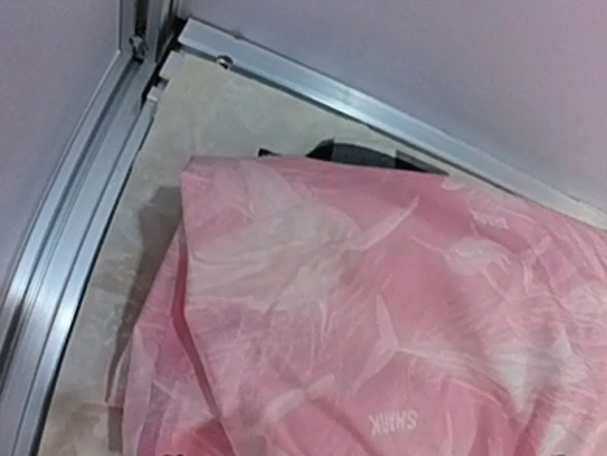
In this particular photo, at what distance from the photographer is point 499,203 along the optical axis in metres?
0.27

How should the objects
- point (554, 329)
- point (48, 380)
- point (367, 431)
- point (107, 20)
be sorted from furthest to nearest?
point (107, 20)
point (48, 380)
point (554, 329)
point (367, 431)

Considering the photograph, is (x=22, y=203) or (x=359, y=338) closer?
(x=359, y=338)

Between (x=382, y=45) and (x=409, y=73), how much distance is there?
0.03m

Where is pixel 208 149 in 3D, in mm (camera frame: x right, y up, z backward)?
(-55, 45, -302)

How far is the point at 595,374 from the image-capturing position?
0.23 m

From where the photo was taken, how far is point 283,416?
20.4 cm

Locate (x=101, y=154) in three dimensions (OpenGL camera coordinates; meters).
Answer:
(-0.125, 0.044, -0.308)

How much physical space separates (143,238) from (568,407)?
0.23 metres

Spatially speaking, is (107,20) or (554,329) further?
(107,20)

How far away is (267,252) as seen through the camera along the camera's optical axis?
215 millimetres

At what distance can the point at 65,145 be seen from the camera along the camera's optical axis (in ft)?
0.99

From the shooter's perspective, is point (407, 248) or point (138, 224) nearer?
point (407, 248)

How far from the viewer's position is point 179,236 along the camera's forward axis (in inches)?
8.56

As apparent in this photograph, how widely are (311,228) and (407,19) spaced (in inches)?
5.69

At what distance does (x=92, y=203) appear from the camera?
0.29 m

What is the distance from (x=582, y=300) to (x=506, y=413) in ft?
0.25

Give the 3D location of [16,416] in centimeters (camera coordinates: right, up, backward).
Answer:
(-15.1, -9.7, -23.8)

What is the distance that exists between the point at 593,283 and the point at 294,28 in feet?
0.78

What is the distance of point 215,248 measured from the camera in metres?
0.21

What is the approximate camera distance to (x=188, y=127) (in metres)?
0.30

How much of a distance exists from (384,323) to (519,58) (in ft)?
0.57

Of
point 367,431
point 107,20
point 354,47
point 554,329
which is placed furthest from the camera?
point 354,47
